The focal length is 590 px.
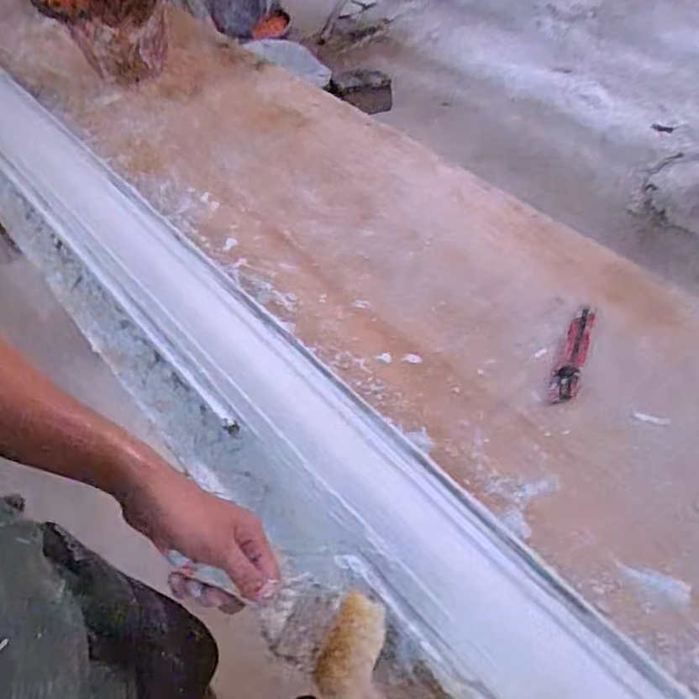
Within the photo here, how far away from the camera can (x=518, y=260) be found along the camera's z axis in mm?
804

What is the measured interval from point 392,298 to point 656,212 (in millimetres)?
1402

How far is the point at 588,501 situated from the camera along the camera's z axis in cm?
59.2

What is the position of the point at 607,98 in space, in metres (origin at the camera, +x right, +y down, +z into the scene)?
(0.950, -0.922, 2.177)

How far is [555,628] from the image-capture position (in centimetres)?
48.3

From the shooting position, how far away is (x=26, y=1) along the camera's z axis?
1289 millimetres

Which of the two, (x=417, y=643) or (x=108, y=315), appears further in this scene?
(x=108, y=315)

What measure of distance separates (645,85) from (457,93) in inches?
26.05

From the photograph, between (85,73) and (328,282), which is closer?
(328,282)

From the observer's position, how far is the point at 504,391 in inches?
26.85

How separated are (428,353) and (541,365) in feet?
0.435

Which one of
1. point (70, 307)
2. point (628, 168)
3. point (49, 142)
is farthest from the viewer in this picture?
point (628, 168)

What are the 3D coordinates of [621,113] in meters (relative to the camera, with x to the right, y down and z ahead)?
(0.994, -0.862, 2.164)

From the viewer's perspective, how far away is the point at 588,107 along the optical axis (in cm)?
217.9

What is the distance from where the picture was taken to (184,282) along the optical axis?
2.576 ft

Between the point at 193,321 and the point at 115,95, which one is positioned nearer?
the point at 193,321

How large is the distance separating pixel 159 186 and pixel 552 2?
2.098m

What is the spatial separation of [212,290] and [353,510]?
35.9 centimetres

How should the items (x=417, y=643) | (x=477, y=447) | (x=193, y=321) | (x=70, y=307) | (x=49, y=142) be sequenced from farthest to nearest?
(x=49, y=142)
(x=70, y=307)
(x=193, y=321)
(x=477, y=447)
(x=417, y=643)

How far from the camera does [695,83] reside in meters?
2.030

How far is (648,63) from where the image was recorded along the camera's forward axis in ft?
6.847

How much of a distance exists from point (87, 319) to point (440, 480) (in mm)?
546

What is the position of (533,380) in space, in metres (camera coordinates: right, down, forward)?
(0.212, 0.035, 0.683)
